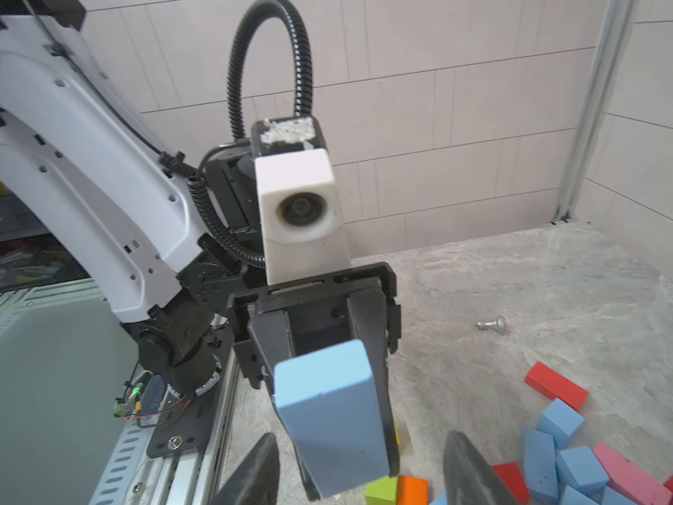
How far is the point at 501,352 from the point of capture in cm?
42.2

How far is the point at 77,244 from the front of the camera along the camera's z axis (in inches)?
12.32

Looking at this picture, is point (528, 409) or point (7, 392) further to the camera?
point (7, 392)

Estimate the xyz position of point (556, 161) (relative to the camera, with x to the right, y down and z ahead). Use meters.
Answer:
(0.491, -0.189, 0.661)

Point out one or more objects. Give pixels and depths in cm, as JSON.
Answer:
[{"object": "small metal screw", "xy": [494, 325], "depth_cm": 44.8}]

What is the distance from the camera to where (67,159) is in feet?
0.921

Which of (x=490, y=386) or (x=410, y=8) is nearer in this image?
(x=490, y=386)

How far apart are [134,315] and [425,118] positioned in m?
0.569

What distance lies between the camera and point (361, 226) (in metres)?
0.719

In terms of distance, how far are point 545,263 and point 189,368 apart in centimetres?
62.5

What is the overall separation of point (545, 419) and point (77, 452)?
0.575 meters

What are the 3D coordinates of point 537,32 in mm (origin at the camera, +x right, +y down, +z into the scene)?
(366, -370, 553)

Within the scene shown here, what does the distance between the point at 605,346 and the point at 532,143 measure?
42.0 cm

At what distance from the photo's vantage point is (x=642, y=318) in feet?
1.396

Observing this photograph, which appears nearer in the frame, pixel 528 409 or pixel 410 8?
pixel 528 409

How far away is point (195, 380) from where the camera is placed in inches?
17.02

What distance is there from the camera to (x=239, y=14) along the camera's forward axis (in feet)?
1.756

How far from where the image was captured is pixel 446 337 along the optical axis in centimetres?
46.0
